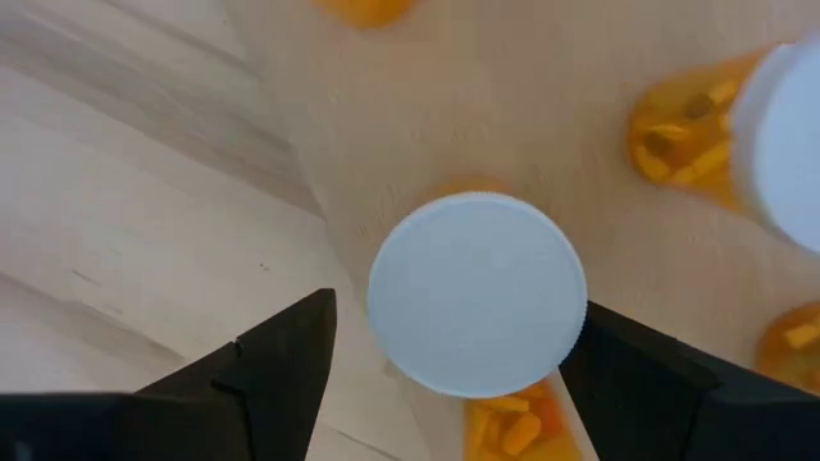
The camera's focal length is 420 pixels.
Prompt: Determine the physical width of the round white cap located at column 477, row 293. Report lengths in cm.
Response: 4.3 centimetres

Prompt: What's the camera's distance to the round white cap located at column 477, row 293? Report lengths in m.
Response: 0.080 metres

